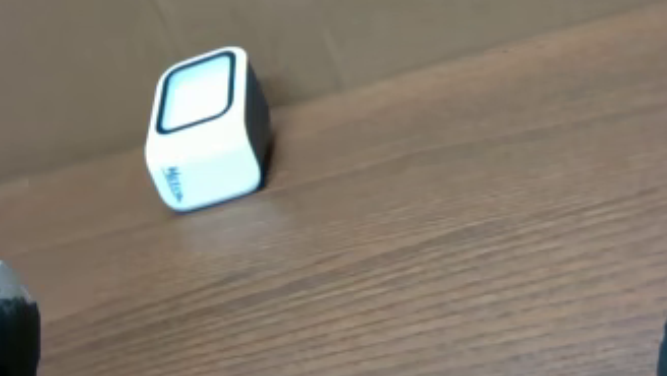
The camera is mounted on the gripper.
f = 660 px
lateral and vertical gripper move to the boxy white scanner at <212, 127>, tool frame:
Left by 11.1 cm, down by 17.1 cm.
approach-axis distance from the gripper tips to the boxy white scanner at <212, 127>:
39.6 cm.
